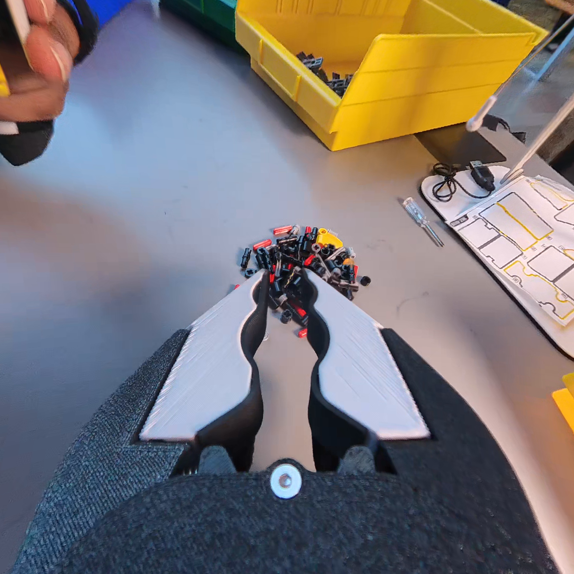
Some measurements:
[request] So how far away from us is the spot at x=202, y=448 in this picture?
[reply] 6.1 cm
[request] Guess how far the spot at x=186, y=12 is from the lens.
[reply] 41.6 cm
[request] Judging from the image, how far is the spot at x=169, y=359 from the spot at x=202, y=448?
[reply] 3.0 cm
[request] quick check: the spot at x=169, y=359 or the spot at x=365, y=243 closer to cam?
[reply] the spot at x=169, y=359
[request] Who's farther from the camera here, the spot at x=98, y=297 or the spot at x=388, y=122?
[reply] the spot at x=388, y=122
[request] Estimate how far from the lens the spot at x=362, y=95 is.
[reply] 26.4 cm
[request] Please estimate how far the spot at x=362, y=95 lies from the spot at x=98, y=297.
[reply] 27.5 cm
